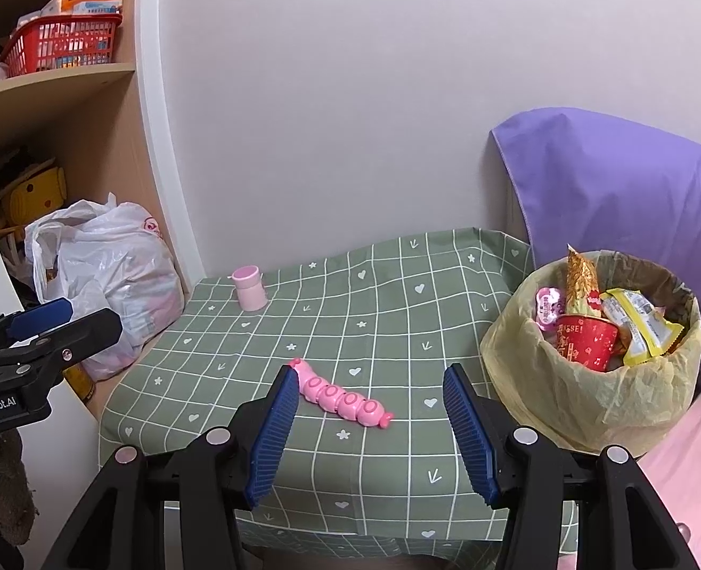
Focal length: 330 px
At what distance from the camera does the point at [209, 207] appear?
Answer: 60.4 centimeters.
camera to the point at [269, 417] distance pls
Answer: 8.7 centimeters.
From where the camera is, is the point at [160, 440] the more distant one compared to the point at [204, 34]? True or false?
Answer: False.
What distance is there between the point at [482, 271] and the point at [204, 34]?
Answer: 64.8 centimeters.
